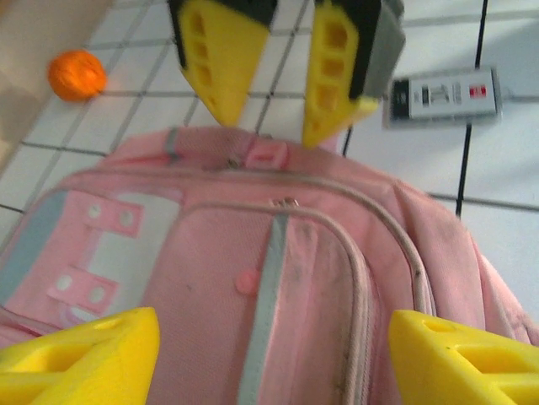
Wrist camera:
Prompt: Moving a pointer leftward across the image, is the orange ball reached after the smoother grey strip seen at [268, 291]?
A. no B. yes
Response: B. yes

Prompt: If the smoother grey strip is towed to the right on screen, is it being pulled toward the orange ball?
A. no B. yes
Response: A. no

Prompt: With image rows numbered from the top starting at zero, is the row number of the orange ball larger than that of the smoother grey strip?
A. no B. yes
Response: A. no

